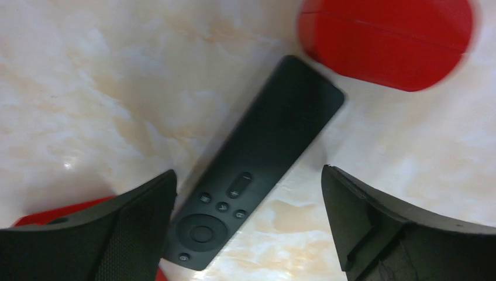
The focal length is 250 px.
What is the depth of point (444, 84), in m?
0.137
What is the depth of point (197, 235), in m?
0.160
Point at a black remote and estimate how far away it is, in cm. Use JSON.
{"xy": [298, 100], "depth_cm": 12.4}
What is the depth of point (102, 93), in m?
0.131
